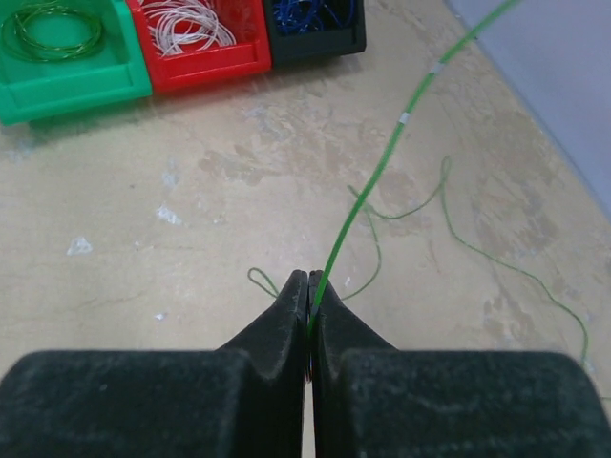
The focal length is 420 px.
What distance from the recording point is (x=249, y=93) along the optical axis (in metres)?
0.437

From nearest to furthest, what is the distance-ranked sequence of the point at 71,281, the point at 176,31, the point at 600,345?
the point at 71,281 < the point at 600,345 < the point at 176,31

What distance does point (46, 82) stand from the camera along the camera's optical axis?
0.334 m

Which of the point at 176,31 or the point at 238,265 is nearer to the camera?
the point at 238,265

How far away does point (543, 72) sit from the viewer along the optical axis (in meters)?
0.536

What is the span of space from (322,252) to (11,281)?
0.234 metres

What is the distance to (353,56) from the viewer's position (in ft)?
1.654

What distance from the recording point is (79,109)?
35.6 centimetres

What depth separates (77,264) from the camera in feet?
1.027

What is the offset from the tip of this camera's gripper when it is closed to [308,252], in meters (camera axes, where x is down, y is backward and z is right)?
(0.003, -0.208, 0.002)

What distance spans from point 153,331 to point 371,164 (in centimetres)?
25.7

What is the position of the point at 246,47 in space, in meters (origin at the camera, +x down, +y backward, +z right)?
(-0.177, -0.406, -0.057)

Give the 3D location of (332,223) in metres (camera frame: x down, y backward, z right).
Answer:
(-0.005, -0.378, 0.025)

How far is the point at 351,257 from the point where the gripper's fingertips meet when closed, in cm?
21.8

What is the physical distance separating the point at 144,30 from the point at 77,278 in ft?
0.701

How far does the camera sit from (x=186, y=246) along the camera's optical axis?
33.8 centimetres

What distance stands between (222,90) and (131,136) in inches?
4.26

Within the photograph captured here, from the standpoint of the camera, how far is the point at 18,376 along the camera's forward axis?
33 millimetres

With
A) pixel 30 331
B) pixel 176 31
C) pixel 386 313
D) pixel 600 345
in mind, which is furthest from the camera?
pixel 176 31

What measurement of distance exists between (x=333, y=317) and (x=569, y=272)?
0.403m

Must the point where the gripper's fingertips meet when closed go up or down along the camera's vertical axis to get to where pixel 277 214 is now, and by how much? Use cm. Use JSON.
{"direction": "up", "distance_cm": 3.1}

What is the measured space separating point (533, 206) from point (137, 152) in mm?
404

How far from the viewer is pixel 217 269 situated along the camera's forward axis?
0.334 m

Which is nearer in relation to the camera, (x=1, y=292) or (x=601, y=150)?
(x=1, y=292)

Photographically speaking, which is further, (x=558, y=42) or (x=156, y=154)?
(x=558, y=42)

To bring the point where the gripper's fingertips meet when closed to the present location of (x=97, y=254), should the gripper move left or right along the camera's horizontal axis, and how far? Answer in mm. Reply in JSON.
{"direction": "left", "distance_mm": 161}

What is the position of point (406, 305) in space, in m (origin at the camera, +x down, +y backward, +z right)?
(0.066, -0.351, 0.086)
